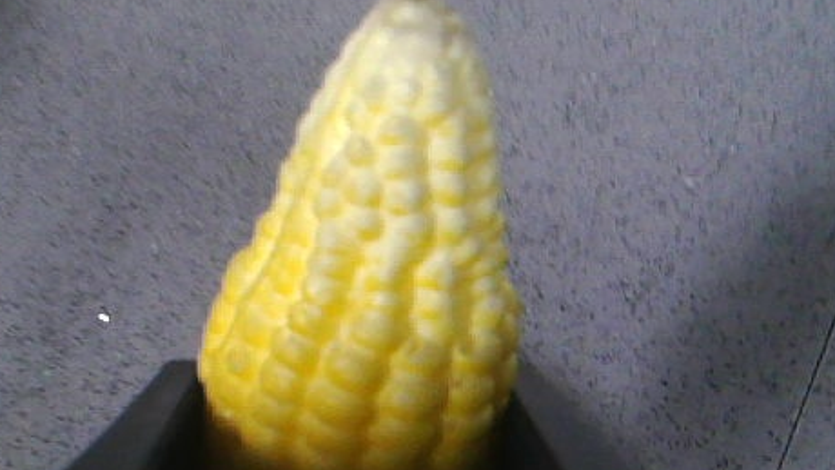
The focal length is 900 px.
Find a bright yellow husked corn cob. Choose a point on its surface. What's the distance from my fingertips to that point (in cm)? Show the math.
Where the fingertips would meet: at (351, 425), depth: about 12.0 cm
Bright yellow husked corn cob: at (360, 345), depth: about 9.8 cm
Ahead = object depth - fingertip depth = 9.8 - 12.0 = -2.2 cm
Right of the fingertips: about 0.1 cm
Down from the fingertips: about -1.4 cm
Total distance = sqrt(ahead^2 + right^2 + down^2) = sqrt((-2.2)^2 + 0.1^2 + (-1.4)^2) = 2.6 cm
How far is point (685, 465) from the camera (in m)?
0.368
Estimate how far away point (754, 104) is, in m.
0.430
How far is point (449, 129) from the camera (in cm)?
9.6
